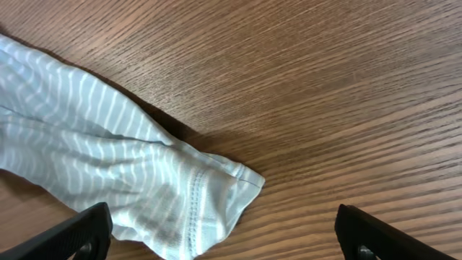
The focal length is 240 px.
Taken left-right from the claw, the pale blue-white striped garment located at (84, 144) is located thirteen centimetres to the left.
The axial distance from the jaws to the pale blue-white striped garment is ten centimetres.
